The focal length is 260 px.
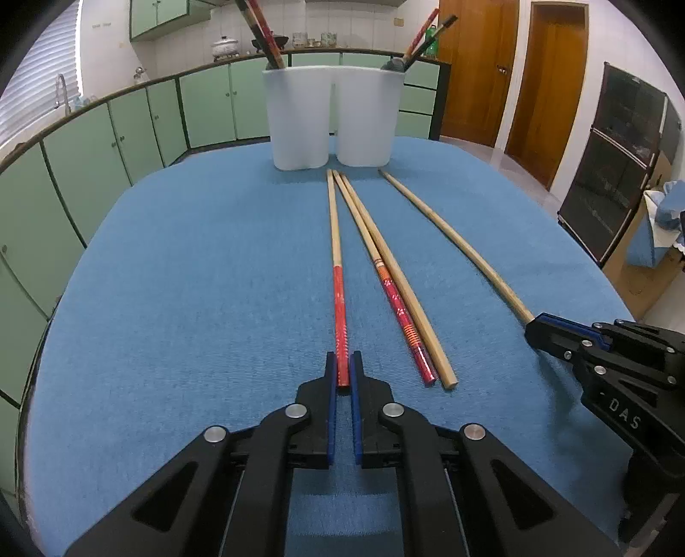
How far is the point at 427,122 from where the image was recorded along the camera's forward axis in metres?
1.672

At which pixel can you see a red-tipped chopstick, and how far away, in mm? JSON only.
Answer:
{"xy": [336, 265], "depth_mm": 169}

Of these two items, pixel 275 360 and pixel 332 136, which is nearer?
pixel 275 360

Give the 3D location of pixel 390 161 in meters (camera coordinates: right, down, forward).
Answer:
(0.062, -0.165, 0.303)

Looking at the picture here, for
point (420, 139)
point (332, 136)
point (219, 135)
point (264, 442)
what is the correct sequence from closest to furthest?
1. point (264, 442)
2. point (332, 136)
3. point (420, 139)
4. point (219, 135)

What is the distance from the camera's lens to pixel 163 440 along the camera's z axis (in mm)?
94

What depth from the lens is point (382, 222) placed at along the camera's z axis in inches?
8.28

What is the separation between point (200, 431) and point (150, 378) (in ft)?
0.151

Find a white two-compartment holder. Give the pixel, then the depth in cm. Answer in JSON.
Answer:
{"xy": [300, 120], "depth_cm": 22.6}

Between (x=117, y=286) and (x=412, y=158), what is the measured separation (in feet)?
1.204

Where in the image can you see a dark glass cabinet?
[620,163]

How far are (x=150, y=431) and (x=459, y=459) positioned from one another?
141mm

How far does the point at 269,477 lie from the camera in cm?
5.0

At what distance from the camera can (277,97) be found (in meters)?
0.203

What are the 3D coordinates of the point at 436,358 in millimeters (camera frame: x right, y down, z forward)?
(49, 35, 128)

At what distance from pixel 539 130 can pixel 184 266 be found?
114.96 inches

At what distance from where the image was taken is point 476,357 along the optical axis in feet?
0.436

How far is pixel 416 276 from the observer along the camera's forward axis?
0.563 ft

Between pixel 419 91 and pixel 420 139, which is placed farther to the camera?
pixel 419 91

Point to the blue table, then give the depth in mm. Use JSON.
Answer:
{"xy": [192, 278], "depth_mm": 163}

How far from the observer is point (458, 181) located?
11.06 inches
